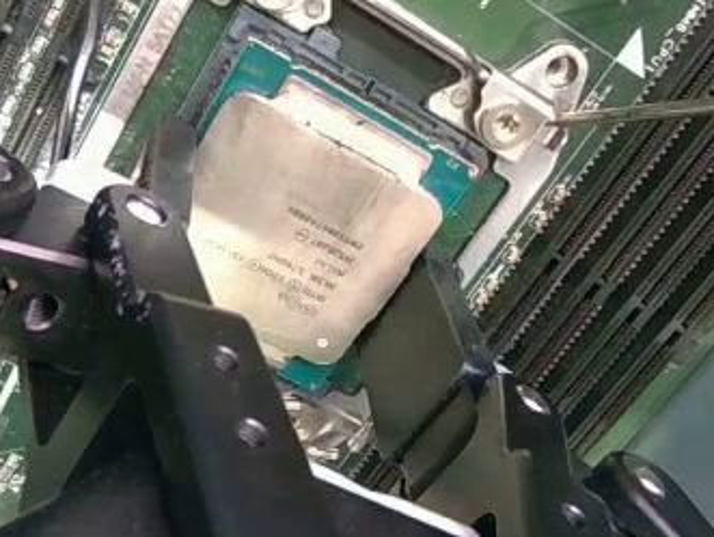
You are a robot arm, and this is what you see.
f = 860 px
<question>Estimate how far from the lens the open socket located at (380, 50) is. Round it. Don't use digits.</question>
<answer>fifteen centimetres</answer>
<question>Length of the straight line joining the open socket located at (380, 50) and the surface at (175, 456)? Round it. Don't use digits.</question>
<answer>nine centimetres</answer>
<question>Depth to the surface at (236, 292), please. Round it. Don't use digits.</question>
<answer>fifteen centimetres</answer>
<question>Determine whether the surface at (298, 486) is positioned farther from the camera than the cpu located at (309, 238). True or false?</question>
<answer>false</answer>
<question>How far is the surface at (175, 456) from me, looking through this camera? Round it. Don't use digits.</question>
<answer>eight centimetres</answer>
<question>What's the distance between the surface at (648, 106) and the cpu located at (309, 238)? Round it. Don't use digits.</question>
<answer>seven centimetres</answer>
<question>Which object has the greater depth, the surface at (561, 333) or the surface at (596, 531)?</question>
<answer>the surface at (561, 333)</answer>
